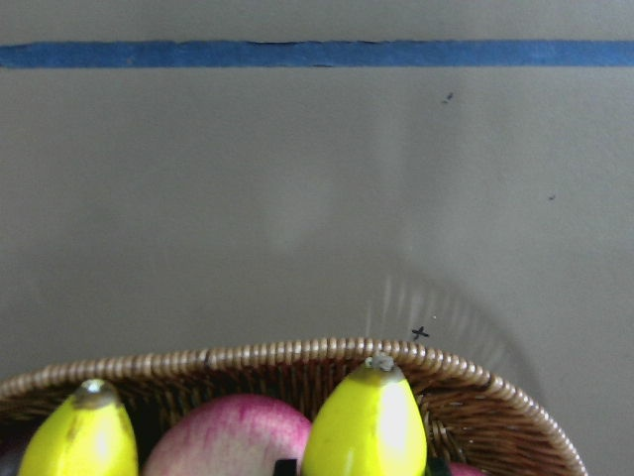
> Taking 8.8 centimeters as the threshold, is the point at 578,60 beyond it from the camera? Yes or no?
yes
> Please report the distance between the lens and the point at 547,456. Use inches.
Around 7.5 inches.
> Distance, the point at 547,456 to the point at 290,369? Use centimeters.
Close to 11.4 centimeters.
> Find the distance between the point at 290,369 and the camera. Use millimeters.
Depth: 199 millimeters.
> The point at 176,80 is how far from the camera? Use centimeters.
Roughly 18.6 centimeters from the viewpoint.
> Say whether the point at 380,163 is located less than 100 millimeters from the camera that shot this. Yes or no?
no
